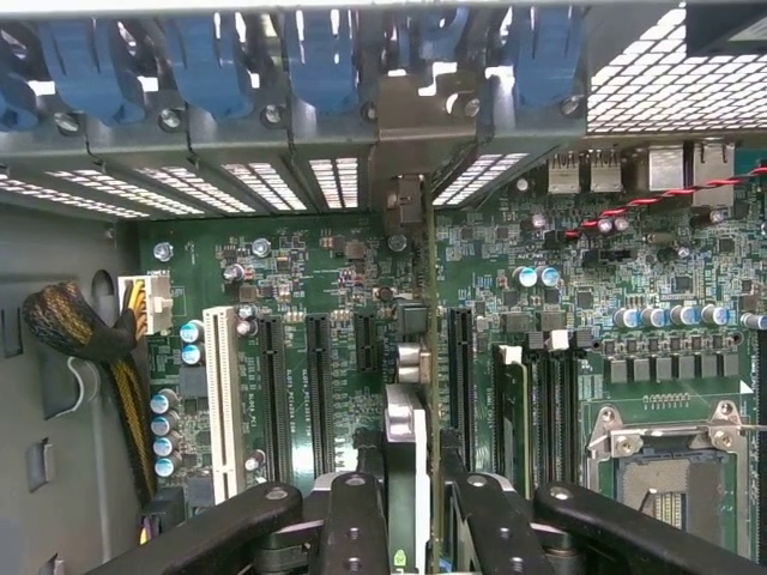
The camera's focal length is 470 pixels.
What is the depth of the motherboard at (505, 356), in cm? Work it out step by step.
Actual span ≈ 27.5 cm
Opposite edges: (149, 339), (757, 369)
Span in pixels = √((757 - 149)² + (369 - 339)²) = 609 px
Distance from the camera = focal length × actual span / span in pixels = 470 × 27.5 / 609 = 21.2 cm
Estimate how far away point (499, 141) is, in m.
0.102
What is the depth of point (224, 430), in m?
0.194
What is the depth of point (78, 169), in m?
0.106
